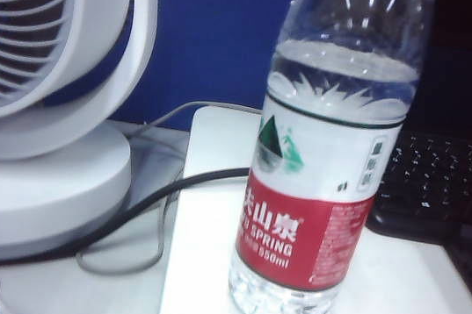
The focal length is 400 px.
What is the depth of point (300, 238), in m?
0.187
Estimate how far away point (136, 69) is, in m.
0.336
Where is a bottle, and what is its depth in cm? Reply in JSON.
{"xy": [345, 68], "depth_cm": 15.7}
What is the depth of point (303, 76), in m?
0.163
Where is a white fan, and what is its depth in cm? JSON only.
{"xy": [31, 174], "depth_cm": 32.1}
